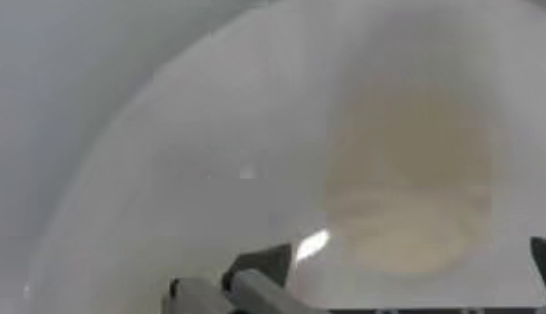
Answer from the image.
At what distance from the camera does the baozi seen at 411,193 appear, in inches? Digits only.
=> 10.6
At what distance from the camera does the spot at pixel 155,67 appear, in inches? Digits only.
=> 10.3
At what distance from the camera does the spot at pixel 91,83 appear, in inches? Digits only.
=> 10.3
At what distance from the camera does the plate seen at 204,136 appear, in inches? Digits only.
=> 10.1
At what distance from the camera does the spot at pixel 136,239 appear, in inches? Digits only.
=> 10.2
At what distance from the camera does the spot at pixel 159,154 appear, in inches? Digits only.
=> 10.1
